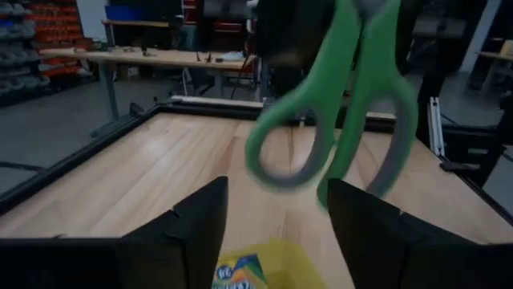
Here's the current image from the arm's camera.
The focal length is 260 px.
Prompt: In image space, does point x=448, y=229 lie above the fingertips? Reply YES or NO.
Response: NO

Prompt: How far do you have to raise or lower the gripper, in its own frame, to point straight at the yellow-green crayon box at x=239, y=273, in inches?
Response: 5.5in down

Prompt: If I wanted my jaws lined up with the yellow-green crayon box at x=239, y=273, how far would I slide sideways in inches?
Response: 1.1in to the left

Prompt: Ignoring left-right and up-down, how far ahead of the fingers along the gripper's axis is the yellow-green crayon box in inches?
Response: Around 3.7in

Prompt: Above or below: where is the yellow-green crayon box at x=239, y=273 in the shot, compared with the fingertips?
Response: Below

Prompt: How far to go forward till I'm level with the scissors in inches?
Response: Around 0.6in

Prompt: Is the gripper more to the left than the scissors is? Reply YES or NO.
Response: YES

